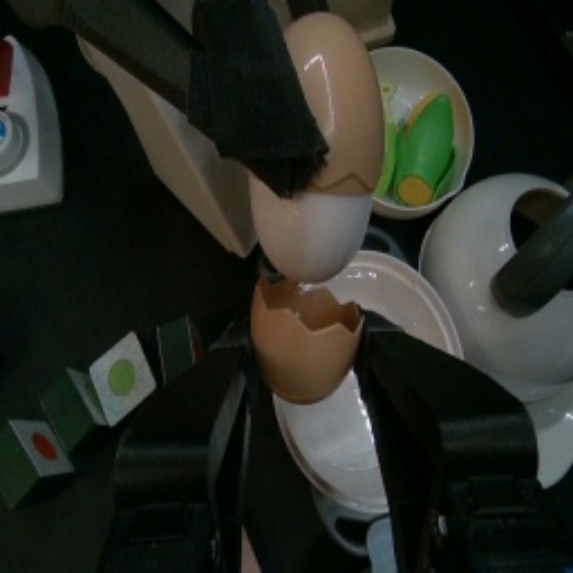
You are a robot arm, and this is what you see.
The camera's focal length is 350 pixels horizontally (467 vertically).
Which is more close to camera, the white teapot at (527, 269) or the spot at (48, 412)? The white teapot at (527, 269), by the look of it.
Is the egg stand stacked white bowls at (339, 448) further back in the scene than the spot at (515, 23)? no
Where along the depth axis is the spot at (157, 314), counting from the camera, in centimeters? Around 26.8 centimeters.
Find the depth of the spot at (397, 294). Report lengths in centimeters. Looks like 23.5 centimeters.
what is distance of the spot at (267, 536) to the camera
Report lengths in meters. I'd estimate 0.233 meters.
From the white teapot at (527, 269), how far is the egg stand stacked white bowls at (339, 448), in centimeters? Approximately 14.0 centimeters.
